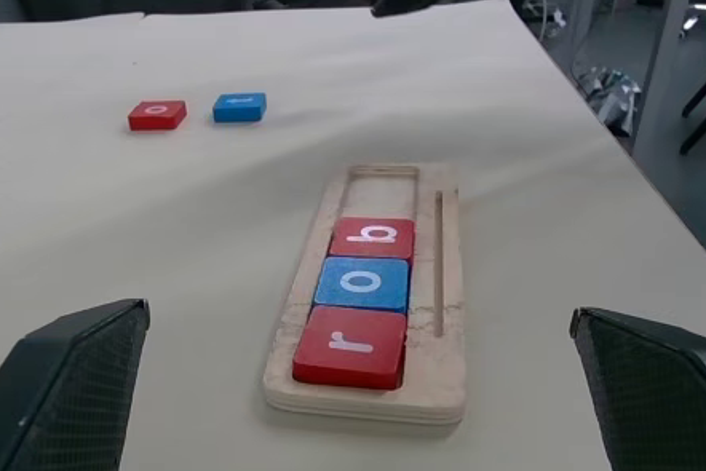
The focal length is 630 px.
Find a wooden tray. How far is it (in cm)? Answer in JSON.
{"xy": [419, 192], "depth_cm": 29.9}
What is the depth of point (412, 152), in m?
0.354
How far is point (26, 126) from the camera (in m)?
0.424
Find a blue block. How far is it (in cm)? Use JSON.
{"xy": [355, 283], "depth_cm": 22.5}
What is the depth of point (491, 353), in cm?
20.7
